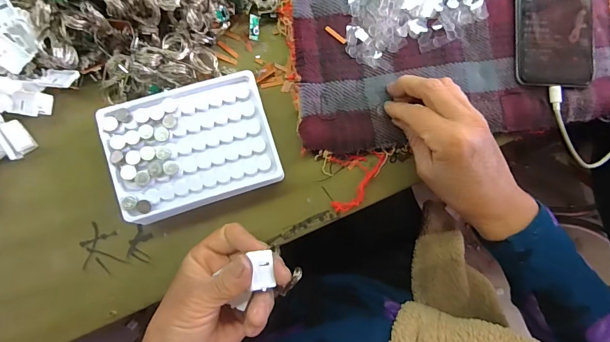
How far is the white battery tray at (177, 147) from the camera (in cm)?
30.9
